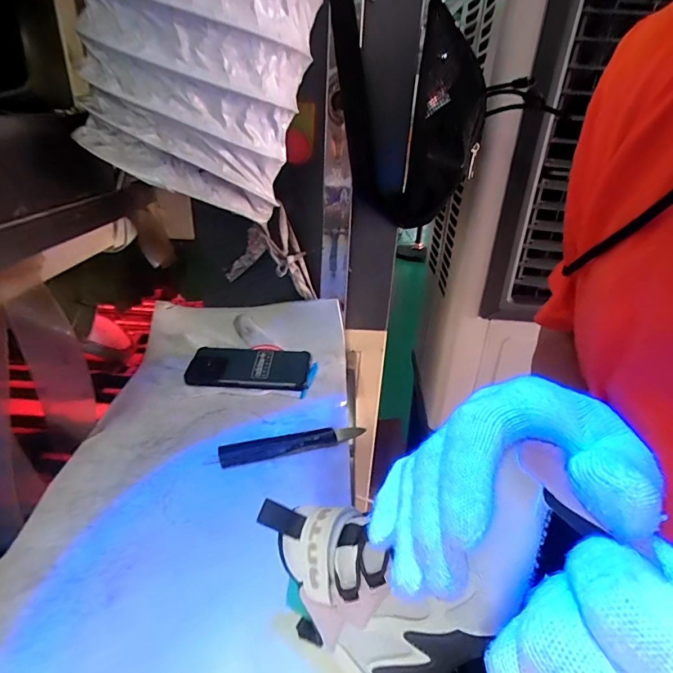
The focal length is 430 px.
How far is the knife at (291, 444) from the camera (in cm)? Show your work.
Opposite edges: (218, 458), (365, 431)
Actual size across the line of sight ≈ 16.8 cm
Apparent size = √((365 - 218)² + (458 - 431)²) = 149 px
Distance from the camera = focal length × actual size / apparent size = 430 × 16.8 / 149 = 48.5 cm
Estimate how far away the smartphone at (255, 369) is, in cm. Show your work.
Opposite edges: (187, 367), (310, 371)
Actual size across the line of sight ≈ 17.3 cm
Apparent size = √((310 - 187)² + (371 - 367)²) = 123 px
Distance from the camera = focal length × actual size / apparent size = 430 × 17.3 / 123 = 60.5 cm
